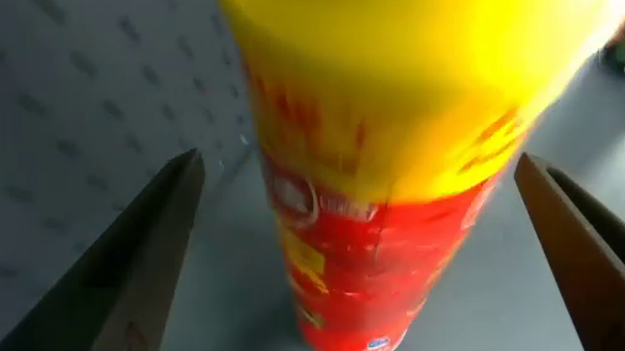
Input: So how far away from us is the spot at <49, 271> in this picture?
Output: About 201 mm
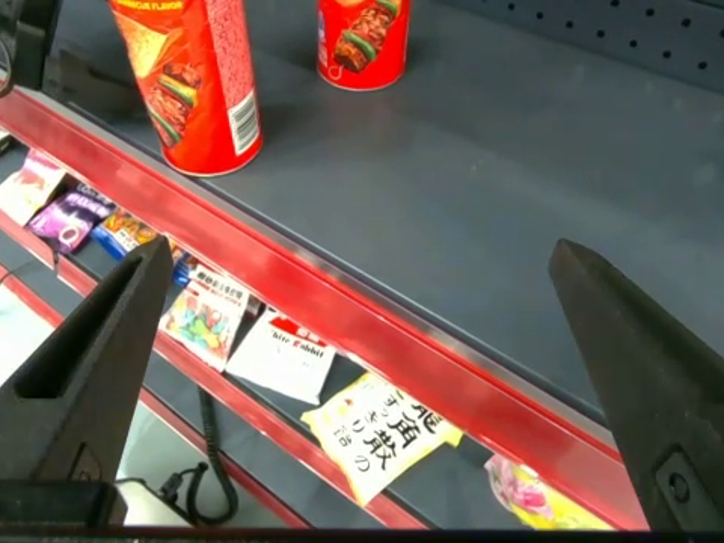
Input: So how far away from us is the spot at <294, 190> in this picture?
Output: About 294 mm
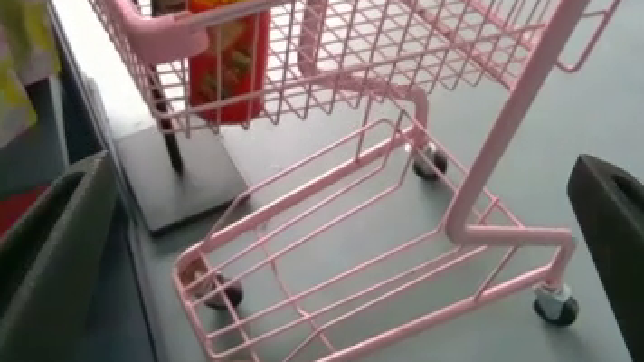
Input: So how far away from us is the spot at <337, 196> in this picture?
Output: About 1305 mm
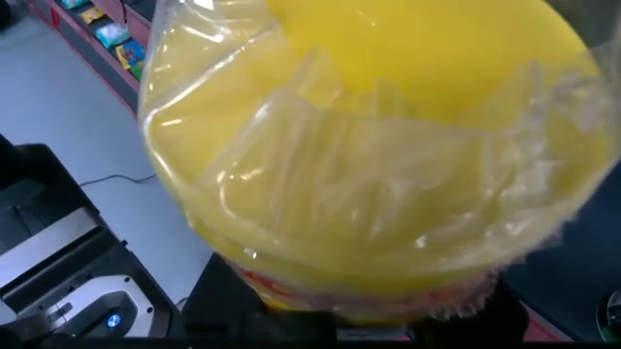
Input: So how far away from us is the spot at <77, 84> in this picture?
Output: About 1783 mm
